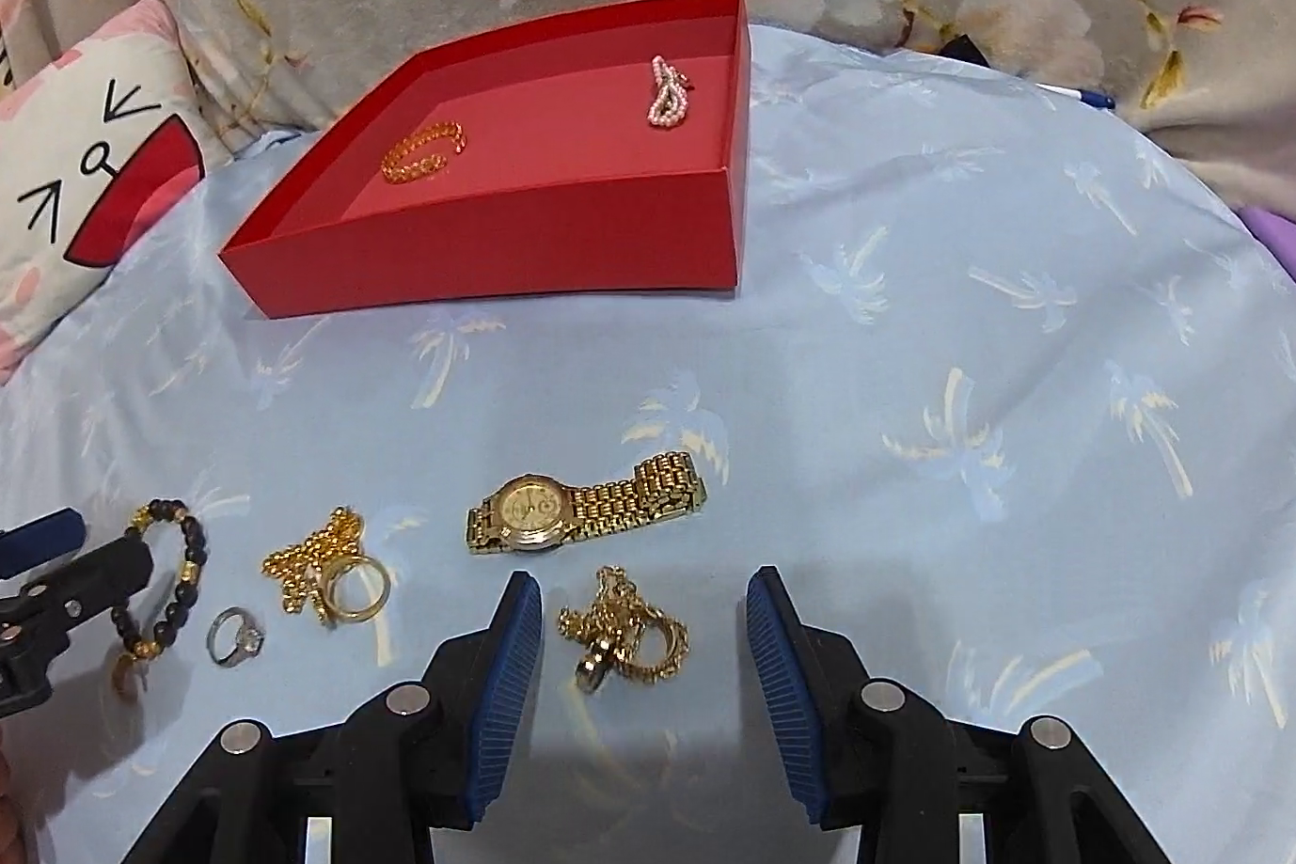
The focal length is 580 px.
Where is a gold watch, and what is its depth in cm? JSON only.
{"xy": [586, 513], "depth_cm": 15.3}
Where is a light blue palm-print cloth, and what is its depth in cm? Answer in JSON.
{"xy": [1018, 376], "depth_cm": 16.8}
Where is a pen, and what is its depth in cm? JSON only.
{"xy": [1082, 94], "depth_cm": 29.4}
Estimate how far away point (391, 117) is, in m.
0.330
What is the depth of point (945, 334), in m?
0.185
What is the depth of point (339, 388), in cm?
20.7
